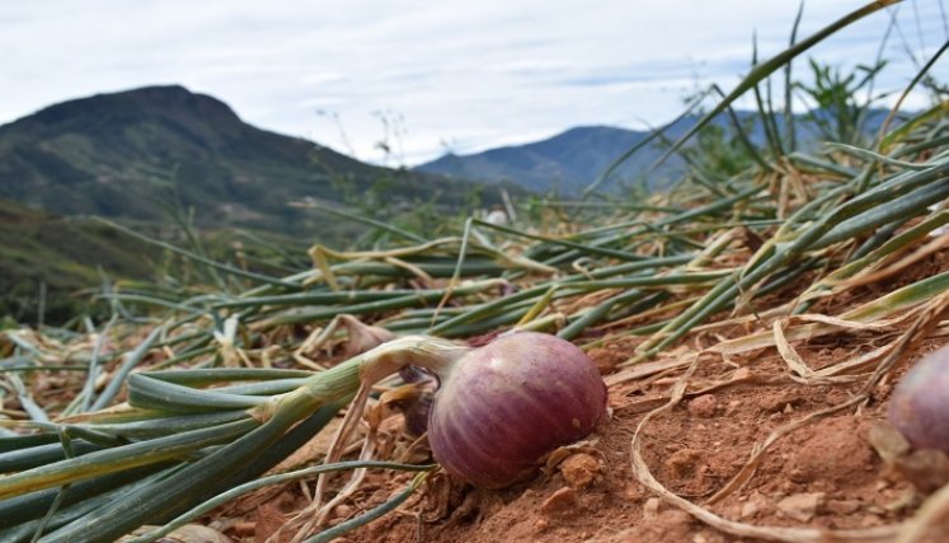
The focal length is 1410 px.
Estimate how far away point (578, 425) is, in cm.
58.9
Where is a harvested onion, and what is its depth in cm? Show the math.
Position in the image: (512, 407)
Opposite edges: (432, 449), (592, 364)
Apparent size = sqrt((592 - 432)^2 + (449 - 364)^2) = 181 px
Physical size ≈ 7.5 cm
Depth = focal length * physical size / apparent size = 1410 * 7.5 / 181 = 58.4 cm
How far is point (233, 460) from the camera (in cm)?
62.1
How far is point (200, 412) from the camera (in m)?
0.623
